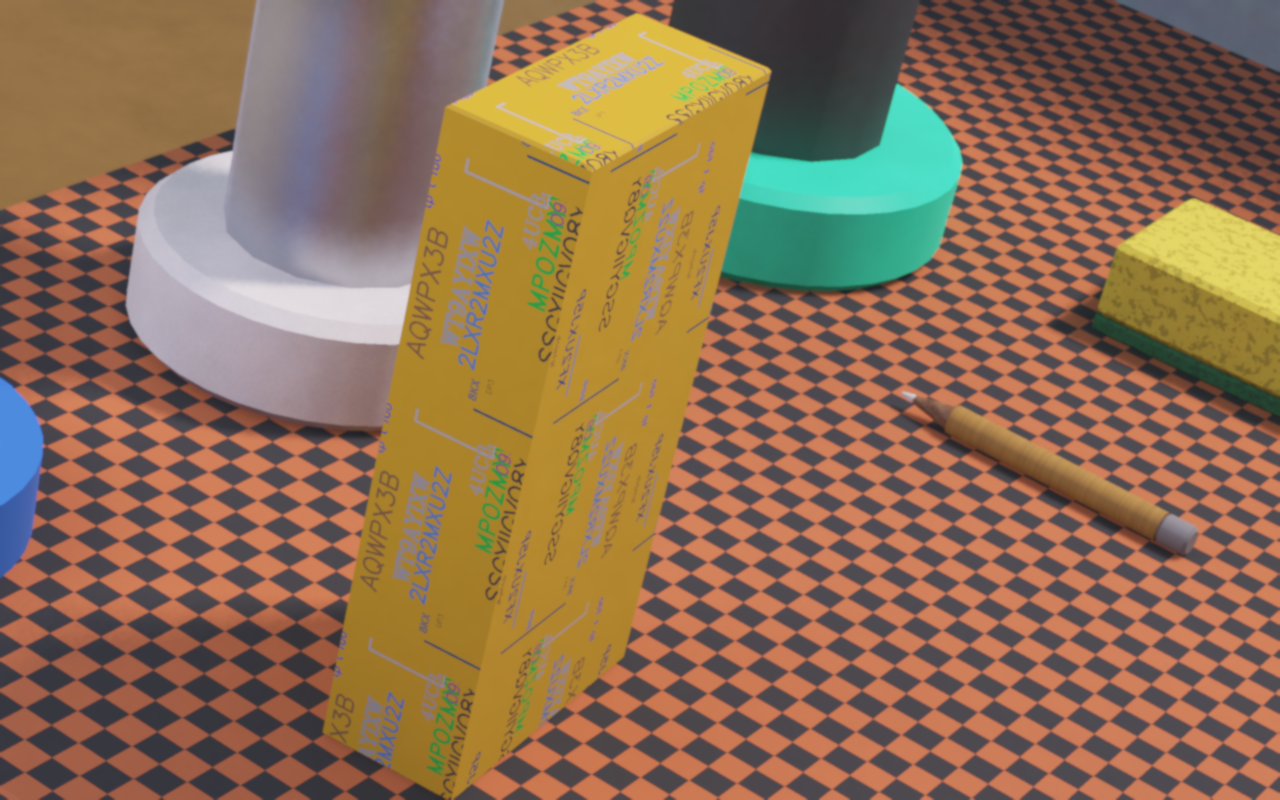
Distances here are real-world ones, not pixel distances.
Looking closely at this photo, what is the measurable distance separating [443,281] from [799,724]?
17.8cm

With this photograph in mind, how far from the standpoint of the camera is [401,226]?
33.83 inches

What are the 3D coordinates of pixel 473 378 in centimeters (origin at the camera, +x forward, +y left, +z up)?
(67.9, 3.7, 0.5)

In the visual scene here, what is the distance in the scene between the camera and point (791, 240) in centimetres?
98.7

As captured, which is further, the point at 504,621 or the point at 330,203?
the point at 330,203

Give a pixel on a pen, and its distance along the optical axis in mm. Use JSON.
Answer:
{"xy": [1061, 475], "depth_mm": 915}

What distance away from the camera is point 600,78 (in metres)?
0.686

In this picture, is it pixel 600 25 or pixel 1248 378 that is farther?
pixel 600 25

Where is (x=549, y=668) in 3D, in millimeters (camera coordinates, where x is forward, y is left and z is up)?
(748, 22, -66)

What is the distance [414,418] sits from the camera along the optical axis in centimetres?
69.1

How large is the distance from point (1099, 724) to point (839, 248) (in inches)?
9.13

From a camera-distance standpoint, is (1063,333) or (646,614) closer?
(646,614)

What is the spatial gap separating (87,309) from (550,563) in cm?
23.4

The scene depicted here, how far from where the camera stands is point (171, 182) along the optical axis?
2.943 ft

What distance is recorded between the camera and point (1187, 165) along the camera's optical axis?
1164 mm

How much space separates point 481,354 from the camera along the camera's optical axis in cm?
67.5

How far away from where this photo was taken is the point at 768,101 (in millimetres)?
994

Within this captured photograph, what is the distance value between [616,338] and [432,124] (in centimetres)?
17.0
